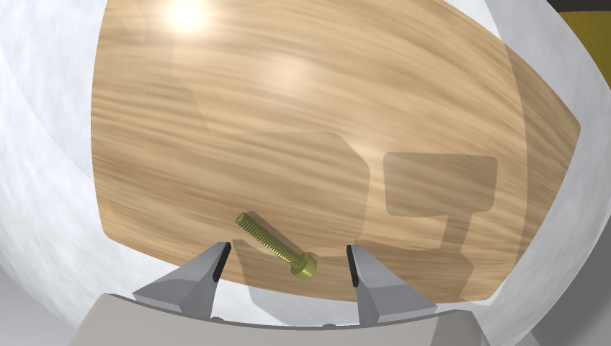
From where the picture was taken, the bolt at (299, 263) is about 13.1 centimeters away.
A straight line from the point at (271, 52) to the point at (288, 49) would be 0.8 centimeters long.
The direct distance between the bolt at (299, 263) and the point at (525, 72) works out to 18.9 centimeters.
